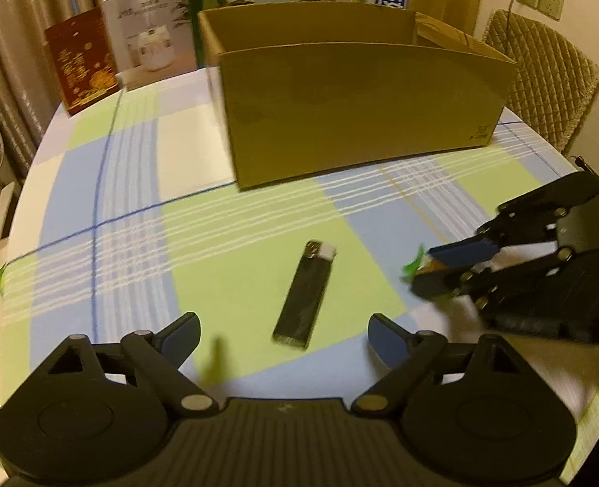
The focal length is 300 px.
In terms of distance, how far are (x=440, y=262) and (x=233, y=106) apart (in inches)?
7.14

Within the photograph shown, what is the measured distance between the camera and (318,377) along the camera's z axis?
0.168 metres

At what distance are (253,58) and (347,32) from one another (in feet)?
0.894

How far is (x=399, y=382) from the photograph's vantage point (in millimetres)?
69

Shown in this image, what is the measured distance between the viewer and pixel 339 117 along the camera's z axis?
230mm

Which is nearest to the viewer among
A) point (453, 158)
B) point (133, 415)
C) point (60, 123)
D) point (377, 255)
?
point (133, 415)

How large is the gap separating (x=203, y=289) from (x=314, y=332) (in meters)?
0.083

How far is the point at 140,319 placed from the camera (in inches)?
7.29

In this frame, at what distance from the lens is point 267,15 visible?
0.983 ft

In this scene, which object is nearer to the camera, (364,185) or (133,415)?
(133,415)

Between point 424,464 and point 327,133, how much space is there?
0.240m

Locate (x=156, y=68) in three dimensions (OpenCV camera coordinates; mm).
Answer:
(-234, -293, 396)

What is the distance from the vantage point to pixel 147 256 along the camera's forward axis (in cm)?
21.7

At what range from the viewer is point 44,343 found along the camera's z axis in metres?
0.162

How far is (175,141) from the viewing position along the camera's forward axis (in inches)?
12.10

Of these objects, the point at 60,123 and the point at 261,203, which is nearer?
the point at 261,203

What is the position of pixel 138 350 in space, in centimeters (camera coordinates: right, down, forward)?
(-4.9, 3.3, 7.8)

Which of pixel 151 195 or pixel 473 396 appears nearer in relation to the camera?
pixel 473 396

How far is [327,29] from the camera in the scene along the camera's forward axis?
33.7 cm

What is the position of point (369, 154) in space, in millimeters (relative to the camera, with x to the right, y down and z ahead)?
(69, -87, 278)

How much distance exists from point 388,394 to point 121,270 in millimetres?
219

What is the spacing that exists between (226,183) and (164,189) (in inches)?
2.40

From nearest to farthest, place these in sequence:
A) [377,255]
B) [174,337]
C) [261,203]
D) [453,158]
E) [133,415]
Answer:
[133,415], [174,337], [377,255], [261,203], [453,158]
